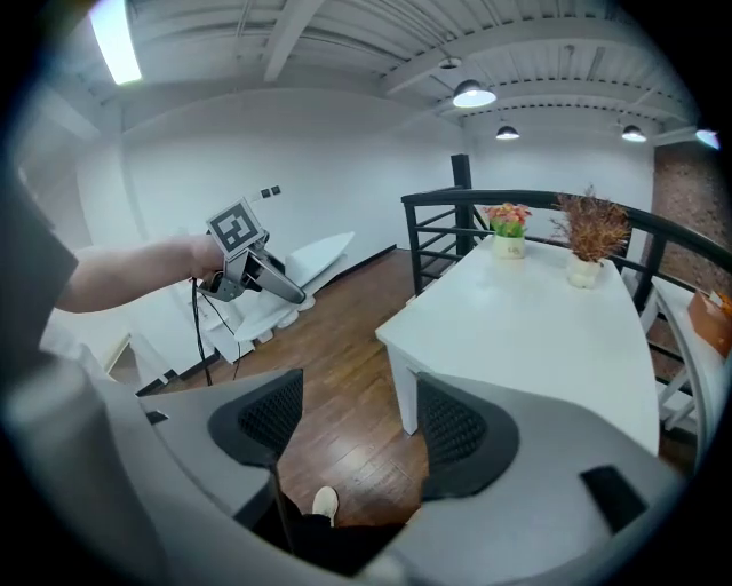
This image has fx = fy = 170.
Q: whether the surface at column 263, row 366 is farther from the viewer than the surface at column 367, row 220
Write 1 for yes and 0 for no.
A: 0
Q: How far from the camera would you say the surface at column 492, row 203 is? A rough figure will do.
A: 0.7 m.
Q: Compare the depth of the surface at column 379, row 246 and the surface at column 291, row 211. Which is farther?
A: The surface at column 379, row 246.
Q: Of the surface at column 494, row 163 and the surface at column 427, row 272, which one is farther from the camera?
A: The surface at column 494, row 163.
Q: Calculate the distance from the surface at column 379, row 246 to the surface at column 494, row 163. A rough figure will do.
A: 4.2 m.
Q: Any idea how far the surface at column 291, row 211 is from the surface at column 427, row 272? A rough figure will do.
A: 1.8 m.
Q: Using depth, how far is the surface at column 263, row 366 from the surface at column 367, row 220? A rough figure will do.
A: 2.5 m.
